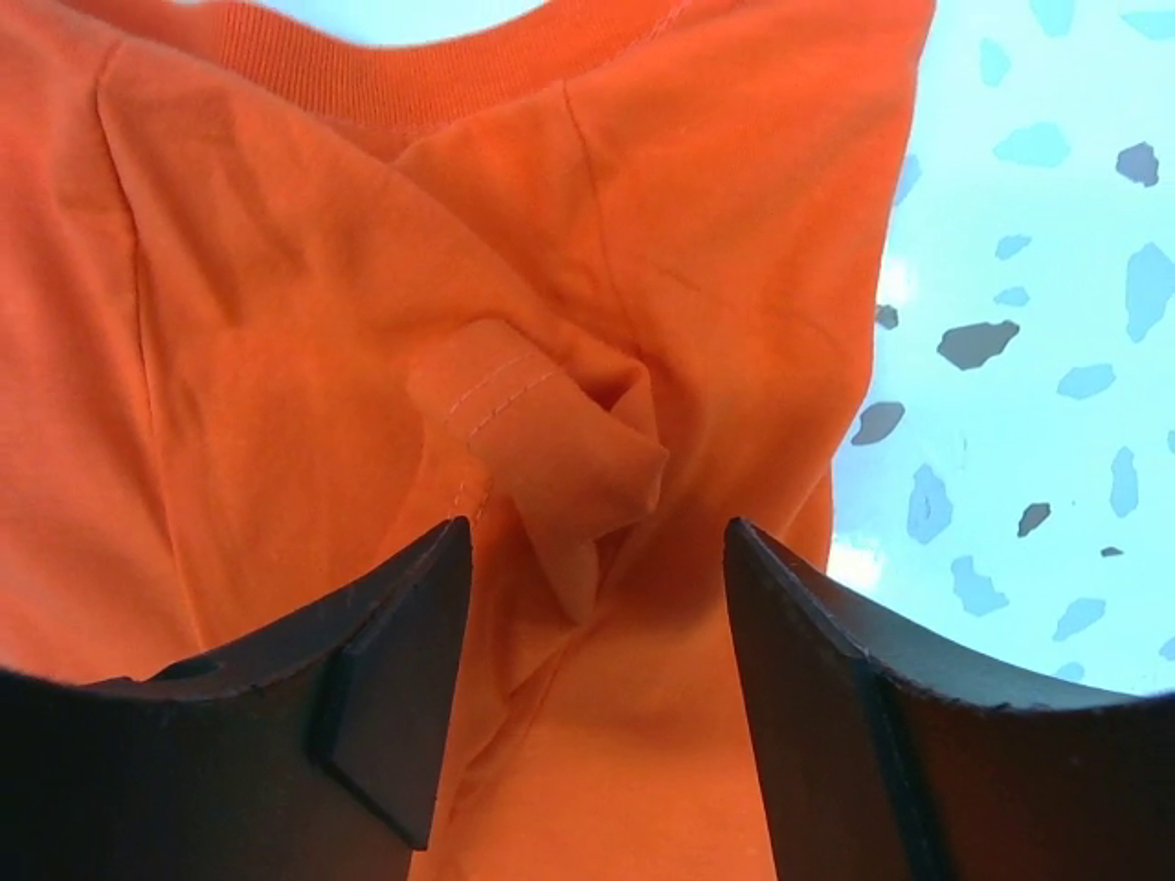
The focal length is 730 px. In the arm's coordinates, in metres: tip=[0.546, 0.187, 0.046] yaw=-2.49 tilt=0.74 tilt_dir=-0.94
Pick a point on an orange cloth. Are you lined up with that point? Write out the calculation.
Orange cloth: at (533, 276)
Going straight down, the gripper lands at: (595, 538)
Error right in the image ~ -0.013 m
Error up in the image ~ 0.054 m
Image right, in the arm's axes = (cos(yaw), sin(yaw)) = (cos(-2.49), sin(-2.49)) = (-0.795, -0.606)
Image up, in the arm's axes = (-sin(yaw), cos(yaw)) = (0.606, -0.795)
Move = error right * image right + error up * image up = -0.013 * (-0.795, -0.606) + 0.054 * (0.606, -0.795) = (0.043, -0.035) m
New position = tip + move = (0.546, 0.187) + (0.043, -0.035) = (0.589, 0.152) m
Length of the move = sqrt(0.043**2 + (-0.035)**2) = 0.055 m
Lined up (within 0.02 m)? 0.055 >= 0.02, so no
